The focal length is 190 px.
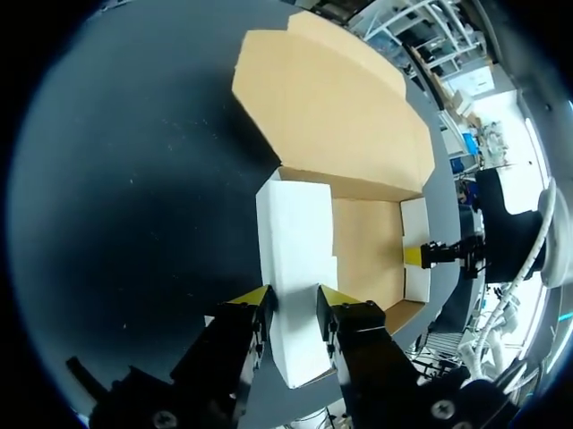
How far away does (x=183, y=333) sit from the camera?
9.9 centimetres

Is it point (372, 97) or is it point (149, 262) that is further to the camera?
point (372, 97)

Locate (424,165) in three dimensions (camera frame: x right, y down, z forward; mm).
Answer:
(170, -73, 196)

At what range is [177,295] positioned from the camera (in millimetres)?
102

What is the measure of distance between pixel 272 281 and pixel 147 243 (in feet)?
0.286

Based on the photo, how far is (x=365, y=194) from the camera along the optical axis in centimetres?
17.3

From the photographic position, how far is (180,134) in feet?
0.363

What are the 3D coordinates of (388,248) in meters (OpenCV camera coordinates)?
(0.112, 0.033, 0.205)

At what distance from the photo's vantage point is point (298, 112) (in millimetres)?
106

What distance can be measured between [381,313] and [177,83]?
217mm

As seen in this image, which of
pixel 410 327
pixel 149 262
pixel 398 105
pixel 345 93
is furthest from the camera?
pixel 410 327

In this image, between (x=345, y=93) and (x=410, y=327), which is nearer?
(x=345, y=93)

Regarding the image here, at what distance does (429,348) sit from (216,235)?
2038 mm

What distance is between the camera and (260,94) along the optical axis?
0.303 ft

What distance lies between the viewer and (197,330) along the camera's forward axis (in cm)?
10.5

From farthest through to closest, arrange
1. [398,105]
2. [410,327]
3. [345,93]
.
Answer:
1. [410,327]
2. [398,105]
3. [345,93]

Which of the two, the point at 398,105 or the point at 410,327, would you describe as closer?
the point at 398,105

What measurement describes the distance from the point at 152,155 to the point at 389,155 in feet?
0.650

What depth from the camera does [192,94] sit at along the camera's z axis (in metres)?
0.114

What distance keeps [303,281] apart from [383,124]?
15.7cm

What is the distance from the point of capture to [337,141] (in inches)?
4.83

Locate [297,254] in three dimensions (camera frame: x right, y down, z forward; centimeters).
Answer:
(0.2, 1.9, 10.5)

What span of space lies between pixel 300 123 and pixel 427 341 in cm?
201.1
